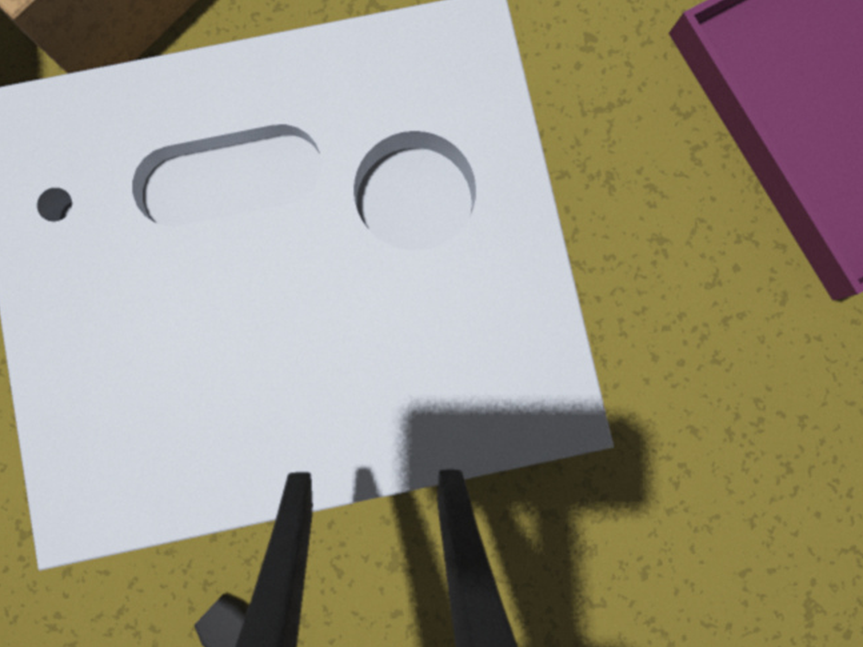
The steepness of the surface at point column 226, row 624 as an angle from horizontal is 2 deg.
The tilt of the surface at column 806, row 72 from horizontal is 0 deg.
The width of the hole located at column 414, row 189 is 34 mm.
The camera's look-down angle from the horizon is 82 deg.
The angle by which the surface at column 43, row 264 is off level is 0 deg.
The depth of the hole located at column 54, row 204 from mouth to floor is 13 mm.
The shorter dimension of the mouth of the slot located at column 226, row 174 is 23 mm.
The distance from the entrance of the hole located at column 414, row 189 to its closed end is 12 mm.
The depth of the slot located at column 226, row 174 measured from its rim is 8 mm.
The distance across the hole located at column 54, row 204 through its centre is 10 mm.
